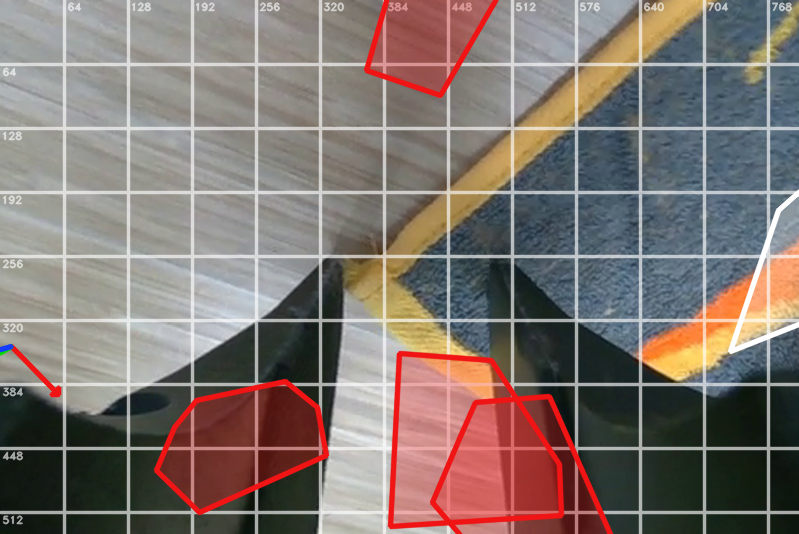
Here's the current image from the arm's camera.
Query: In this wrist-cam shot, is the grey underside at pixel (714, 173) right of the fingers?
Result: Yep.
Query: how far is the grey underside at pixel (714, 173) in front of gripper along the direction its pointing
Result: 11 mm.
